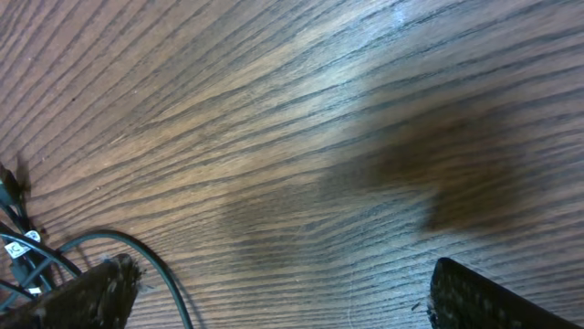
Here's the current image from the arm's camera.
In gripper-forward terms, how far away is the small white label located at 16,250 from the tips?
93 millimeters from the fingertips.

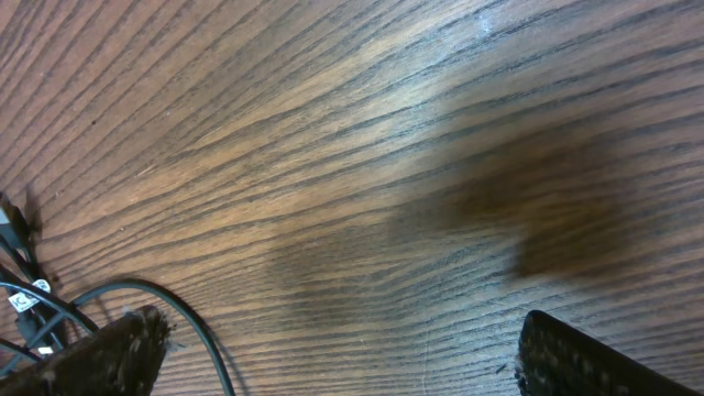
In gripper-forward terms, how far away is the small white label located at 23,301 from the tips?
89 millimeters from the fingertips.

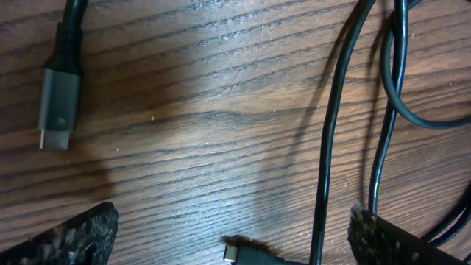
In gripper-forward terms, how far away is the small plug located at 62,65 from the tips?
10 millimeters from the fingertips.

